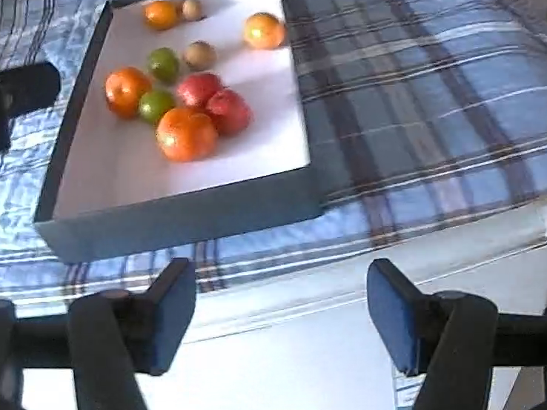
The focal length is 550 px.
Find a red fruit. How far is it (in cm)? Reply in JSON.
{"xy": [228, 110], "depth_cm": 37.3}
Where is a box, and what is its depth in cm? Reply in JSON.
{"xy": [133, 207], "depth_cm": 30.0}
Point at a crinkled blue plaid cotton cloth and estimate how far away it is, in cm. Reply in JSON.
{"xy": [451, 107], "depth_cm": 35.9}
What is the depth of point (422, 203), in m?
0.306
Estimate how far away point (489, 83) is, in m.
0.365
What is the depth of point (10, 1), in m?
0.666
